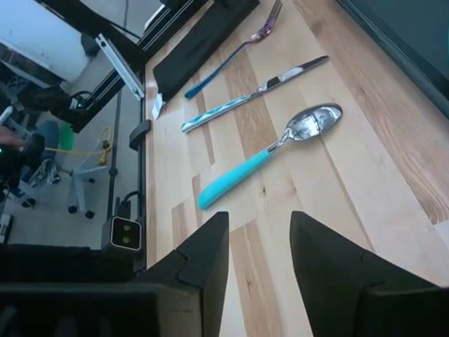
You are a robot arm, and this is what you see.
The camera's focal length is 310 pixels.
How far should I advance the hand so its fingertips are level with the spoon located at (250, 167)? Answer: 0.215 metres.
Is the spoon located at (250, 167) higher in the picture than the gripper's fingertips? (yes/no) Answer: Yes.
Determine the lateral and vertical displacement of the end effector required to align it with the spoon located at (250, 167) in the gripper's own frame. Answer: Right by 0.010 metres, then down by 0.057 metres.
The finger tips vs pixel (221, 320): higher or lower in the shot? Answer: Higher.
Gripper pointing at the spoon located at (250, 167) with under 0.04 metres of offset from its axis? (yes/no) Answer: No.
